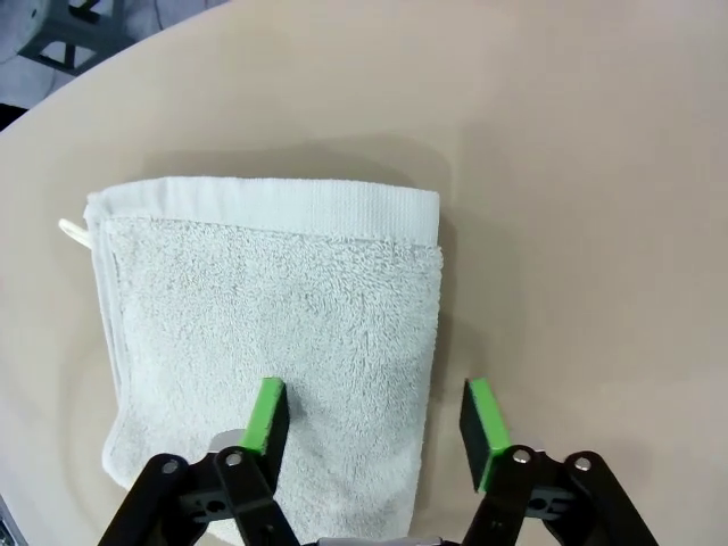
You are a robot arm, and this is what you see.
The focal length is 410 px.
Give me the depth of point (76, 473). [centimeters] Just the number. 28.0
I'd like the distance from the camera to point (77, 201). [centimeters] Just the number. 21.0
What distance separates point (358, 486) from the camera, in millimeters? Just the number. 151
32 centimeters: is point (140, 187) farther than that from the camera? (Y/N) N
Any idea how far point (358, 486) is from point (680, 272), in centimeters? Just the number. 15.3
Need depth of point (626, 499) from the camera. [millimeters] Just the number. 73
